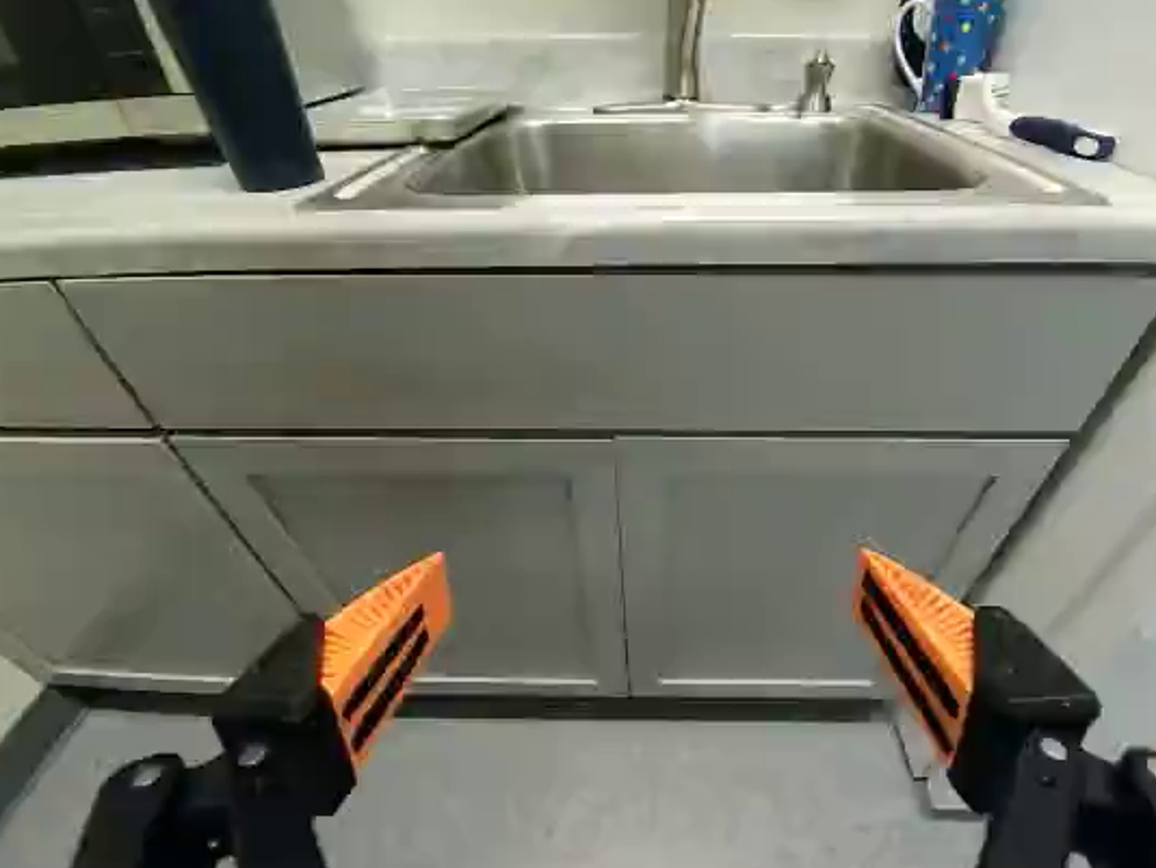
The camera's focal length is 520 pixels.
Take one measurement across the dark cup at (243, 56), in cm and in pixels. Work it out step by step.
Physical span ~ 7.8 cm
Edge pixels: (189, 80), (282, 39)
Span in the image = sqrt((282 - 189)**2 + (80 - 39)**2) = 102 px
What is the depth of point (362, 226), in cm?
39.6
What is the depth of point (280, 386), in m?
0.47
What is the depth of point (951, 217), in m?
0.38
